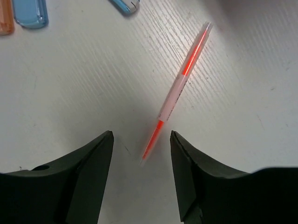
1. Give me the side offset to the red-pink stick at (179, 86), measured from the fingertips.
right: 1.4 inches
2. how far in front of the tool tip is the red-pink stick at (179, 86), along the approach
1.8 inches
